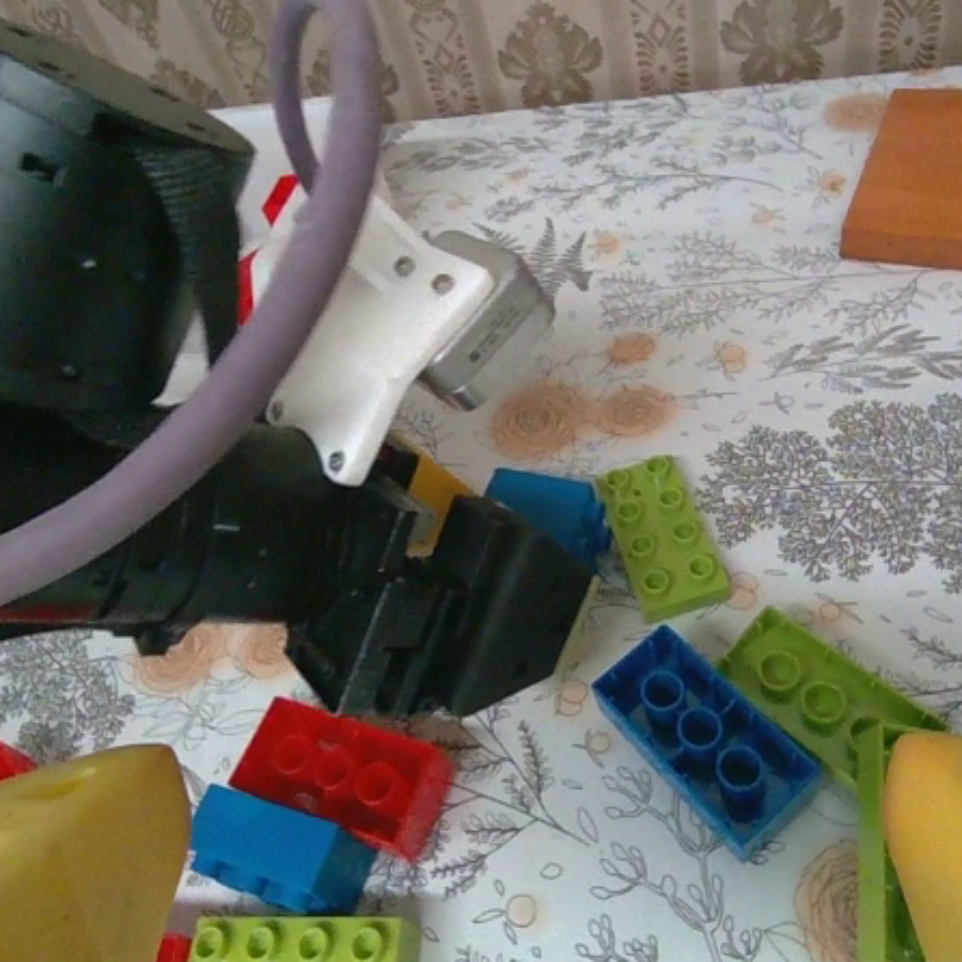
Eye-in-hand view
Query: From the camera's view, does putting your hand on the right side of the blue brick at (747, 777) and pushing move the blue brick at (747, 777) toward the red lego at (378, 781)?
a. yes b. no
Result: a
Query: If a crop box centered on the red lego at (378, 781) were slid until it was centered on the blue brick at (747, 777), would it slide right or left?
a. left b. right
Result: b
